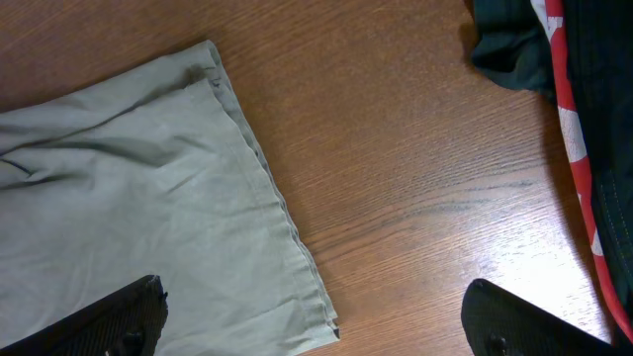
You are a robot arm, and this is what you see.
[INFO] lateral move to align with the black garment at 510,55: Right 137 millimeters.
[INFO] left or right the cloth at 139,194: Left.
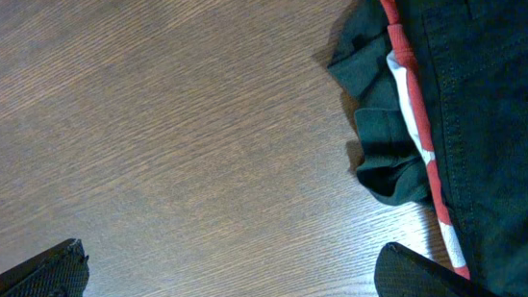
[INFO] lateral move to align with the black garment at 390,172: Right 123 millimeters.
